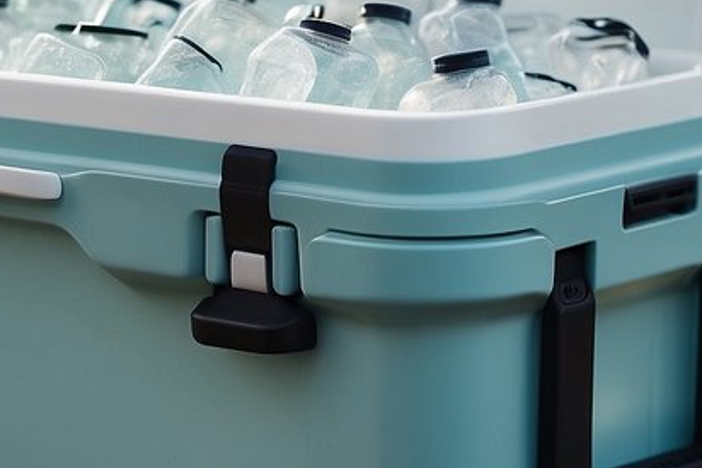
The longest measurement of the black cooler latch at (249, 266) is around 0.1 m.
